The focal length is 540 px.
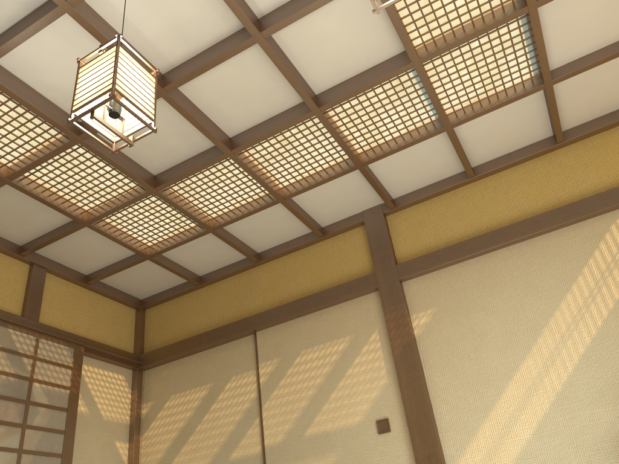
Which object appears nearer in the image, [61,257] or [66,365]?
[66,365]

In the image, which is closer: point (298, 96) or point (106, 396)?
point (298, 96)

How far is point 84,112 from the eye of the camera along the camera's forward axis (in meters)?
1.98

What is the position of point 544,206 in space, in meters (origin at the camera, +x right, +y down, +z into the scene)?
(1.83, -0.20, 4.17)

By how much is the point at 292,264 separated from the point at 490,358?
201 centimetres

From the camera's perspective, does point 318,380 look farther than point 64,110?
Yes

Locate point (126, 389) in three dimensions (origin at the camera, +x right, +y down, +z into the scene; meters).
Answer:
(-1.80, 1.55, 5.27)

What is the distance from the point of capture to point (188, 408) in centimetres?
503

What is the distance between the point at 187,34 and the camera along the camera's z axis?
3.16 metres

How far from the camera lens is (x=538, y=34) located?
10.8 ft

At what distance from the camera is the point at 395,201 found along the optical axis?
4.77m

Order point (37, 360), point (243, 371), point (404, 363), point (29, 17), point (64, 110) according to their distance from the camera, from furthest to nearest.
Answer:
1. point (243, 371)
2. point (37, 360)
3. point (404, 363)
4. point (64, 110)
5. point (29, 17)

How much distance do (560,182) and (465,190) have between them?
740mm

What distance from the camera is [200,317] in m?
5.39

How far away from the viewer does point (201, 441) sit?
4801 mm

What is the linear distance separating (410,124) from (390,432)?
2291mm

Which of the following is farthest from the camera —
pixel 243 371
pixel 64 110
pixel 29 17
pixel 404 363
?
pixel 243 371

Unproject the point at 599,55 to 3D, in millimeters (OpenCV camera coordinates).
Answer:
(1934, -1180, 3577)

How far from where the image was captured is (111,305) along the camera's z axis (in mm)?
5499

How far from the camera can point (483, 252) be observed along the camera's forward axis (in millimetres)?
4210

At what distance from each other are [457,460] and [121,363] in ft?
10.7

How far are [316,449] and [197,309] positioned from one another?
6.43ft

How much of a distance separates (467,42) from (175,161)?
7.33 ft
